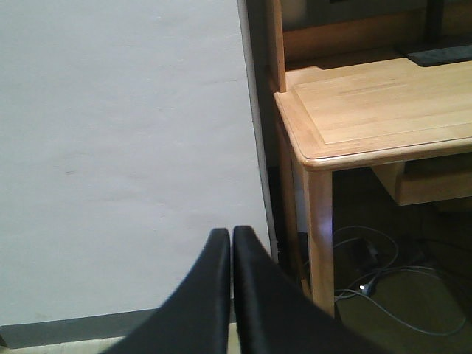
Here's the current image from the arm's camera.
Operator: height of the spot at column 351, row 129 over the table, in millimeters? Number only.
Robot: 0
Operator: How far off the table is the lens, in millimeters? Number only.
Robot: 288
